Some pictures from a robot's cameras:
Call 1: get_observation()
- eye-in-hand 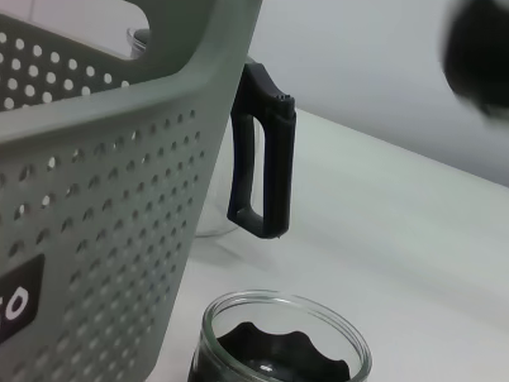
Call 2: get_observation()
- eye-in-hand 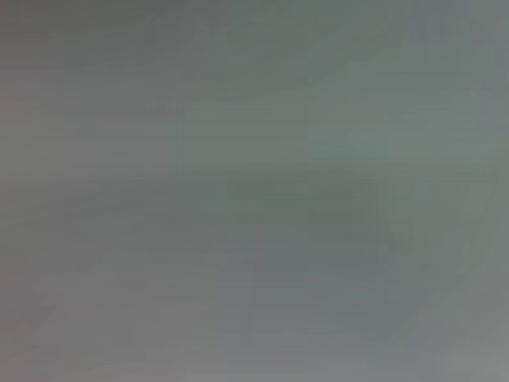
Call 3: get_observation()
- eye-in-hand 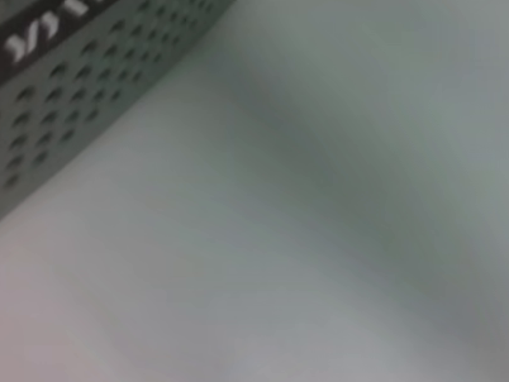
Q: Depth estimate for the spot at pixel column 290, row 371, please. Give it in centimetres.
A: about 25.3 centimeters
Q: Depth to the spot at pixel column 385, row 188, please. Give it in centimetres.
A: about 30.1 centimeters
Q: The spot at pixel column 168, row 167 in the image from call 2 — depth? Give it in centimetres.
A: about 20.8 centimeters
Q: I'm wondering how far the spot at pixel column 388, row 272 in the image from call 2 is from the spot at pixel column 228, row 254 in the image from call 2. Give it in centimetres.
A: about 4.2 centimeters
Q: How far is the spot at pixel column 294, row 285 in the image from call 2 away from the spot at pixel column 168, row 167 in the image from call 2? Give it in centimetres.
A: about 4.6 centimeters
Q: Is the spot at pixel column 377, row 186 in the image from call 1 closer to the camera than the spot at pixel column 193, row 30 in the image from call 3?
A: nope
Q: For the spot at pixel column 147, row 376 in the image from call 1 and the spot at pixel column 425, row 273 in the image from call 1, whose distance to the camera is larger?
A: the spot at pixel column 425, row 273 in the image from call 1
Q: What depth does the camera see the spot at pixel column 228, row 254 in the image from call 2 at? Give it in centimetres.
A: about 20.2 centimeters
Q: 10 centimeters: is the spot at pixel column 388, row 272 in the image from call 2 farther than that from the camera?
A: yep
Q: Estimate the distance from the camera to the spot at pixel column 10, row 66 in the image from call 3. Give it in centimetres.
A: about 15.8 centimeters
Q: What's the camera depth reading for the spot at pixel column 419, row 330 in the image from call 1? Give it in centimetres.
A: about 47.5 centimeters
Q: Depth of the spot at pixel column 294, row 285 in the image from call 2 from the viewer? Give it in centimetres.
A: about 19.9 centimeters
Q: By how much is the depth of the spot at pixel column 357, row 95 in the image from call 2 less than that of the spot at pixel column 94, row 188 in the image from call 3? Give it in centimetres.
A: 5.3 centimeters
